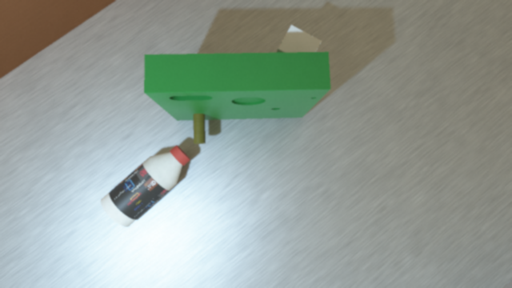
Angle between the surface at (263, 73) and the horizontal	0 degrees
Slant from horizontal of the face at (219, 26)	0 degrees
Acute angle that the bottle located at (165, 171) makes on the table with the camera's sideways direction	43 degrees
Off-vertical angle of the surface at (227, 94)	1 degree
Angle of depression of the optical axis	84 degrees
